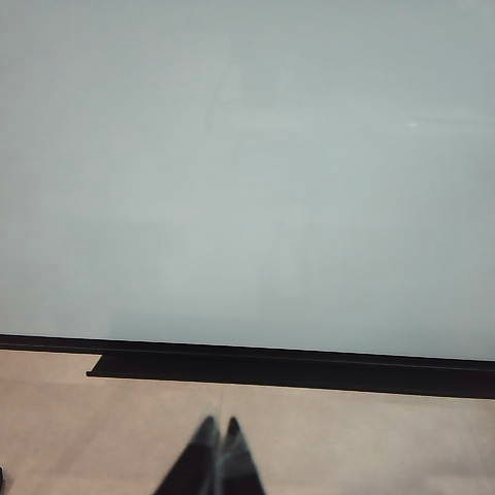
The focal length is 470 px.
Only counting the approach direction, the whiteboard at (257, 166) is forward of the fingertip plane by 17 inches.
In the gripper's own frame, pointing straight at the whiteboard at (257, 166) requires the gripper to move down.
